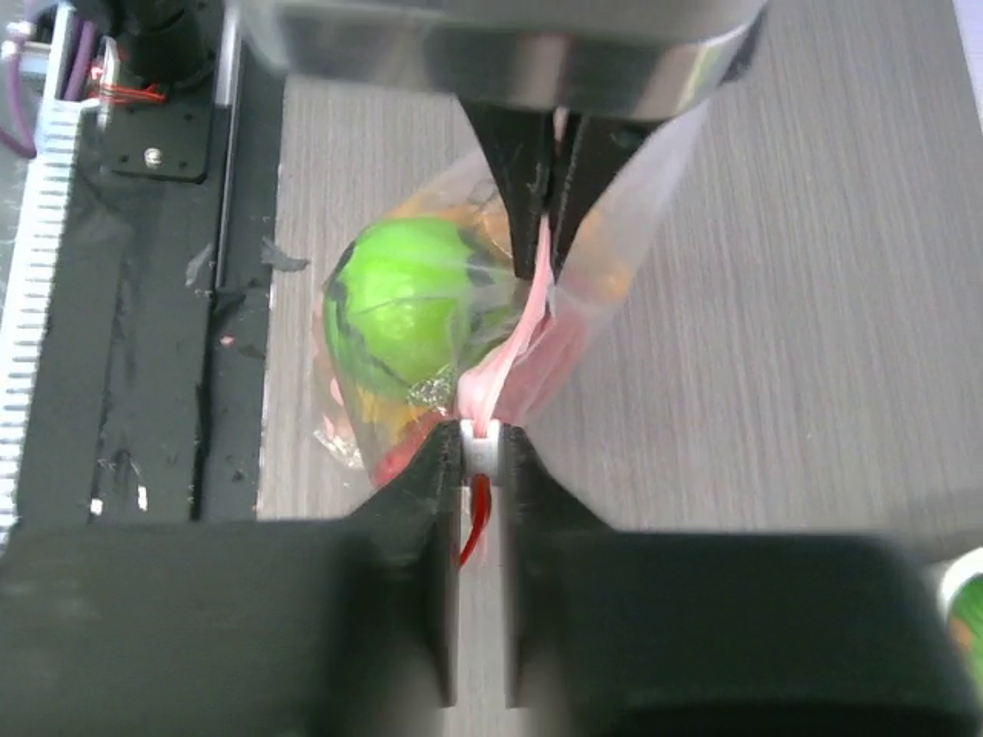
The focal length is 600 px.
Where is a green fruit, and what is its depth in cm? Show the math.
Pixel: (407, 307)
Opposite edges: (326, 338), (495, 263)
Size in the image = √((495 − 326)² + (338 − 263)²) = 185 px
Real size ≈ 7.6 cm
Depth = focal length × real size / size in the image = 600 × 7.6 / 185 = 24.6 cm
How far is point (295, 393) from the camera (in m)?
0.43
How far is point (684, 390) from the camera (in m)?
0.49
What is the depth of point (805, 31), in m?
0.61
